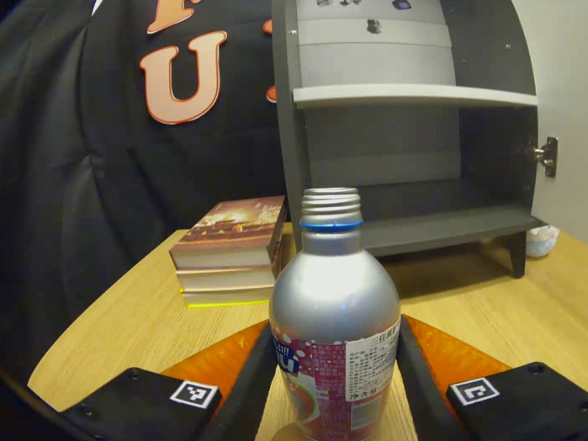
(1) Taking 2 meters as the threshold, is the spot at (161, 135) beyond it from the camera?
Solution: No
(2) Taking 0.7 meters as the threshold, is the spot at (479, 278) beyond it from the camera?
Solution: No
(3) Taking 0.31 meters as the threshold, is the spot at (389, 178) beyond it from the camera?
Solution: Yes
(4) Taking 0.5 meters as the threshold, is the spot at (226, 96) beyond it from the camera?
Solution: Yes
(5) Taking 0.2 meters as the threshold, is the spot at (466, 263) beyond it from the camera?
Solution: Yes
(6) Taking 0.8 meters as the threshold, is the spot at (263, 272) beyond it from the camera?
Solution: No
